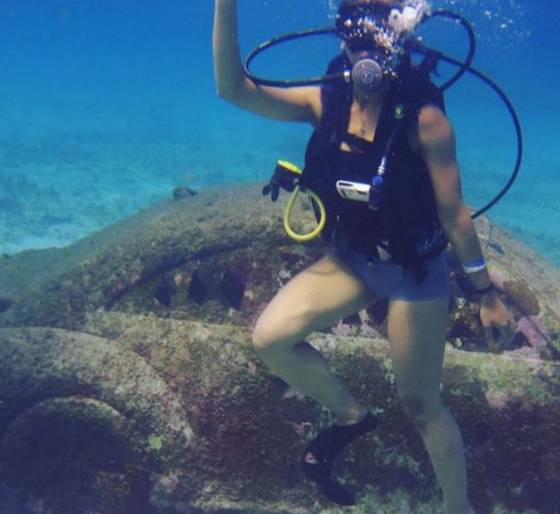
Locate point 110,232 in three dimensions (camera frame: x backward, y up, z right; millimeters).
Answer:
(-5647, 233, -1662)

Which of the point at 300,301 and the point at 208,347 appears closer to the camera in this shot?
the point at 300,301

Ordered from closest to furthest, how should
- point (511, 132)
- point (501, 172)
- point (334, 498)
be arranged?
point (334, 498), point (501, 172), point (511, 132)

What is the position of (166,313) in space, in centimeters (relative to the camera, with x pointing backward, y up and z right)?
(-483, -50, -98)

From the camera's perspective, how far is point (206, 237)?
495cm

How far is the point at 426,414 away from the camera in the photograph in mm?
3409

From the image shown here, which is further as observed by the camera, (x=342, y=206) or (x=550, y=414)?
(x=550, y=414)

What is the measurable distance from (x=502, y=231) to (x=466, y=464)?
3.03 meters

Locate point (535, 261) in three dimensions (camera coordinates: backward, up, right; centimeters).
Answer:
(-561, -4, 270)

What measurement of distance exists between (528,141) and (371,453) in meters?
58.8

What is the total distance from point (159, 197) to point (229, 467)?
18.1 meters

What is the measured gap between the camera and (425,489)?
4.06m

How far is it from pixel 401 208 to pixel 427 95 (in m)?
0.61

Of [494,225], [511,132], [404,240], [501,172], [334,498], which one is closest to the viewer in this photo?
[404,240]

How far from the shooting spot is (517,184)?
30737 mm

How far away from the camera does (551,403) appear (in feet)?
13.0

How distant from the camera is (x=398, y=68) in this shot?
3004 millimetres

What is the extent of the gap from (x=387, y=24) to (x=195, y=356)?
8.99 ft

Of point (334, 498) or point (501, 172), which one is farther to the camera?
point (501, 172)

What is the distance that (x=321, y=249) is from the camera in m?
4.81

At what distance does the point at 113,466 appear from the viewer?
4367mm

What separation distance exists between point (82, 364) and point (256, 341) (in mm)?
1749

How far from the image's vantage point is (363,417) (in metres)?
3.56
